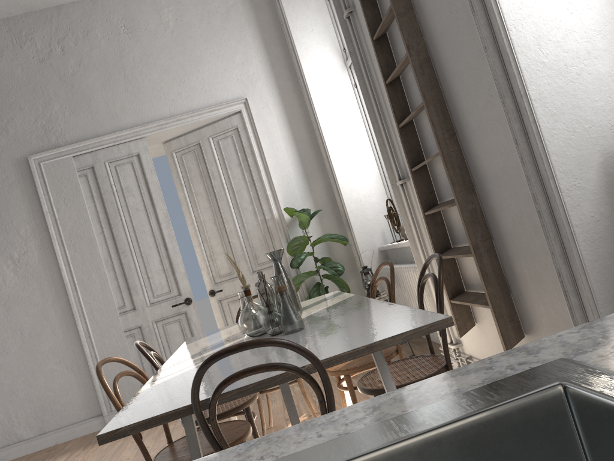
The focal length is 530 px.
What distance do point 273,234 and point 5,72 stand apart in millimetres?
3301

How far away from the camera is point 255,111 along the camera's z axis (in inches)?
231

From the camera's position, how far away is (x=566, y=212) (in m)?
1.90

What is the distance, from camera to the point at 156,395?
184 centimetres

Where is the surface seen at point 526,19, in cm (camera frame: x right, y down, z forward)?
(80, -78, 193)

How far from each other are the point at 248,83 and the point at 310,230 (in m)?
1.76

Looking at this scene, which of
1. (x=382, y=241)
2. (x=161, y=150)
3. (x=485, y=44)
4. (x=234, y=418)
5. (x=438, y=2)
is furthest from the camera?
(x=161, y=150)

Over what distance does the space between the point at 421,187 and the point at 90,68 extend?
430cm

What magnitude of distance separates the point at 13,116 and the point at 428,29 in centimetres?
479

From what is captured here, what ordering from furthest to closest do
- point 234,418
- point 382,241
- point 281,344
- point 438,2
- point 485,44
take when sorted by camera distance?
point 382,241 → point 234,418 → point 438,2 → point 485,44 → point 281,344

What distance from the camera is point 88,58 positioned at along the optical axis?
5.72 m

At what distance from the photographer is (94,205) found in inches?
223

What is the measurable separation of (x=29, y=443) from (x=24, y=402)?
16.0 inches

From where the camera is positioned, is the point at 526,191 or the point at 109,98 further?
the point at 109,98

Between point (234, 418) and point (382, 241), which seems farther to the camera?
point (382, 241)

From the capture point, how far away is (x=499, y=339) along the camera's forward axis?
2.78 m

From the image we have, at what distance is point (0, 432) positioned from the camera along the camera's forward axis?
537cm

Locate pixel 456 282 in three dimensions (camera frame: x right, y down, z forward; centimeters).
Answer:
(84, 27, 300)

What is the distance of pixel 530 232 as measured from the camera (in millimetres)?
2168

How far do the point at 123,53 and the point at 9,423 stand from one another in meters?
4.03

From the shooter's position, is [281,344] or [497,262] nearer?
[281,344]

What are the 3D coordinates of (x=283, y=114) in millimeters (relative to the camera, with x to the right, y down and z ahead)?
(-256, -1339, 5904)

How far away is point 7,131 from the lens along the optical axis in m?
5.58
